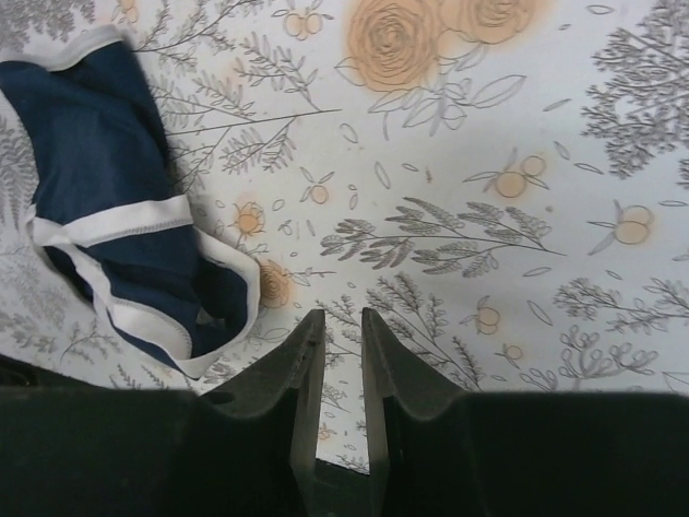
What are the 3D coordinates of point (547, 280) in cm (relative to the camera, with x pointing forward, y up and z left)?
(17.8, -0.9, -8.5)

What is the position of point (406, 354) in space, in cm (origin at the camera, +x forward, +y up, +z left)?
(10.2, -2.3, -1.5)

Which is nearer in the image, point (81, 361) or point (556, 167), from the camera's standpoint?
point (556, 167)

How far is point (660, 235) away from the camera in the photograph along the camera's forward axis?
0.512ft

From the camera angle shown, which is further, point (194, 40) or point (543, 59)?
point (194, 40)

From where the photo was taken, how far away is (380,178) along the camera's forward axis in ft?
0.646

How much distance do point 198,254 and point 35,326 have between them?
0.242 m

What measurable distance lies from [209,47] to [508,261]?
0.583ft

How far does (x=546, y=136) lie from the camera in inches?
6.42

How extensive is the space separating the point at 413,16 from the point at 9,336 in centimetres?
44.8

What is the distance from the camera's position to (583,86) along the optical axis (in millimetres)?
153

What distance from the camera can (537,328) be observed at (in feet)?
0.609

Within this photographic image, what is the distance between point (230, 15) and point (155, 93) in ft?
0.215

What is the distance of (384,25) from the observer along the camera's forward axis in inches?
6.95

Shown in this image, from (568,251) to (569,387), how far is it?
62 mm

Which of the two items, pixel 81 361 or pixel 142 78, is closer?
pixel 142 78

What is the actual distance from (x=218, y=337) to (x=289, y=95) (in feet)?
0.399

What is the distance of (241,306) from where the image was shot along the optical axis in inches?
9.23

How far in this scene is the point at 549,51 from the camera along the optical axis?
155 millimetres

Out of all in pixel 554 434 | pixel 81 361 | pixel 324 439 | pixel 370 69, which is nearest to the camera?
pixel 554 434

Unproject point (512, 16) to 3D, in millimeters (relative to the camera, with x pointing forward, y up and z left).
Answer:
(156, 88, -62)

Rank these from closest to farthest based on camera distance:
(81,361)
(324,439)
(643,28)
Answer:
(643,28)
(324,439)
(81,361)

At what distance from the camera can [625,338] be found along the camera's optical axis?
6.74 inches
